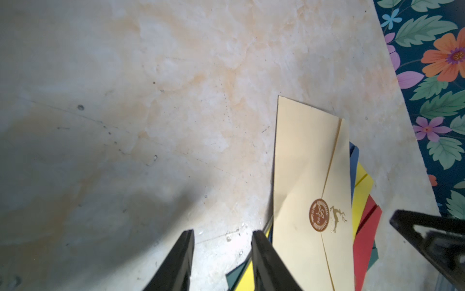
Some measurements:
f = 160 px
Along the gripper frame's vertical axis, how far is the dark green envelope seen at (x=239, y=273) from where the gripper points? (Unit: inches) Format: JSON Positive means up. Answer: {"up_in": -2.4}
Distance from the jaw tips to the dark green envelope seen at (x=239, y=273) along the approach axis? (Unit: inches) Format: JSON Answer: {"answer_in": 0.5}
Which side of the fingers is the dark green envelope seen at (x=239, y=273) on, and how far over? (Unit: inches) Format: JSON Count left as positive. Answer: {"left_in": -0.5}
